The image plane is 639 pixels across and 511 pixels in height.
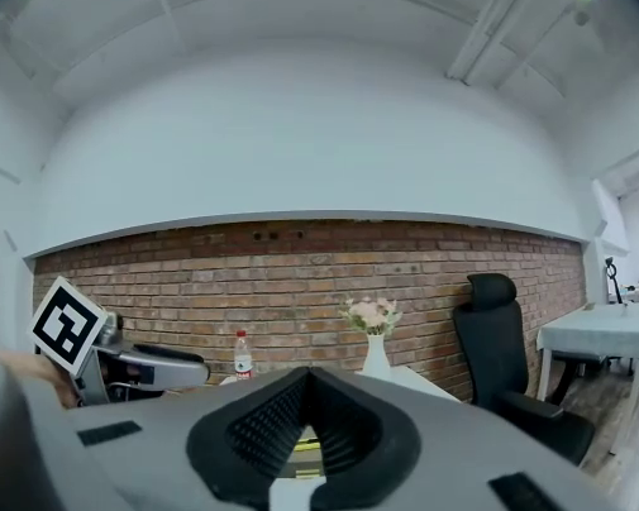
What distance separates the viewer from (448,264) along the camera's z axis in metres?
0.850

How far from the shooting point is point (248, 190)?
0.723 m

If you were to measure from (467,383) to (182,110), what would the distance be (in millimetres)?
2150

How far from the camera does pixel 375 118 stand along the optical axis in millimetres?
858

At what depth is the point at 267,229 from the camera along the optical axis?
32.67 inches

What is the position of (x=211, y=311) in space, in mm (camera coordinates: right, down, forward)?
(-464, 240, 737)

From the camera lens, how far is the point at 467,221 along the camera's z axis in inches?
32.42

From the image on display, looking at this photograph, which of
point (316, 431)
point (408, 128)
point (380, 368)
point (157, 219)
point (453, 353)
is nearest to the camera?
point (316, 431)

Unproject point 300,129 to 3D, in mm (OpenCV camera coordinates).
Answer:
(-85, -588, 807)

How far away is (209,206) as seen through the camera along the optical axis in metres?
0.699

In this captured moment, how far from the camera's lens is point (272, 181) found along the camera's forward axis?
737 mm

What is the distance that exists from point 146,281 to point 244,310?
552 mm

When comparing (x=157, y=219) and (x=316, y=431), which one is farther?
(x=157, y=219)

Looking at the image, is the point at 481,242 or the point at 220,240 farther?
the point at 481,242

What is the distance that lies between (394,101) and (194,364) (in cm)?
136.7

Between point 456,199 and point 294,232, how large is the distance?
773 mm

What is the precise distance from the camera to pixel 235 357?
574 millimetres

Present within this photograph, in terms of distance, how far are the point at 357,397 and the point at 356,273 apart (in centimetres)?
75.8

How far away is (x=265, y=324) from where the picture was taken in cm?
74.3

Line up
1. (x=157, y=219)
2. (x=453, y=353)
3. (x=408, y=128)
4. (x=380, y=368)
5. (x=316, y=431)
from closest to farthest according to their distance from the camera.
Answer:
(x=316, y=431)
(x=380, y=368)
(x=157, y=219)
(x=453, y=353)
(x=408, y=128)

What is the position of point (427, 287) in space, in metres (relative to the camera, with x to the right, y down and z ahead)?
(0.502, 0.146, 0.820)

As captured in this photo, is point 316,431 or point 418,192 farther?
point 418,192

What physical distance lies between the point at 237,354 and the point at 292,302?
0.973 feet
